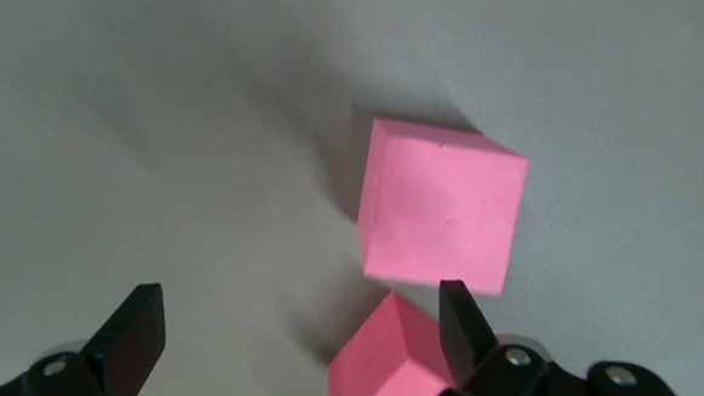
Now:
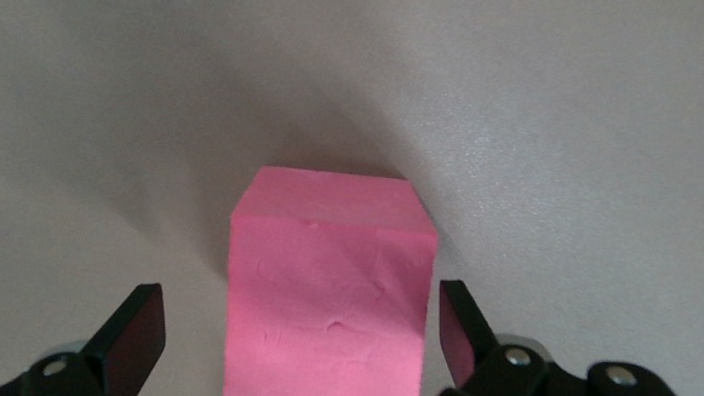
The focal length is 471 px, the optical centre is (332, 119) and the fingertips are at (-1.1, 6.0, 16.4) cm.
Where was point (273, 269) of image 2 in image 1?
[411, 177]
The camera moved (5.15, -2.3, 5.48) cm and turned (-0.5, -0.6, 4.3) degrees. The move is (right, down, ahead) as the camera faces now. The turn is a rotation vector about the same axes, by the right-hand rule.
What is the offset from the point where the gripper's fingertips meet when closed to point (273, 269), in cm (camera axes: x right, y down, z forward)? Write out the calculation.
Same point in image 1: (411, 177)
Lens distortion: small
Without the rotation = (411, 177) rotated by (0.5, 0.6, -4.3) degrees = (420, 167)
Parallax in x = 420 - 273 = 147 px
Pixels from centre = 420 - 332 = 88 px
Depth = (focal length * move right - pixels from centre * move ahead) / parallax = (471 * 5.15 - 88 * 5.48) / 147 = (2425.65 - 482.24) / 147 = 1943.41 / 147 = 13.2 cm
Right of the camera = (x - centre x) * depth / focal length = (273 - 332) * 13.2 / 471 = -1.7 cm
Down from the camera = (y - centre y) * depth / focal length = (269 - 119) * 13.2 / 471 = 4.2 cm
Offset = (right, down, depth) - fingertips = (-1.7, 4.2, 13.2) - (-1.1, 6.0, 16.4) = (-0.6, -1.8, -3.2) cm
Would closing now pinch that exact spot? no
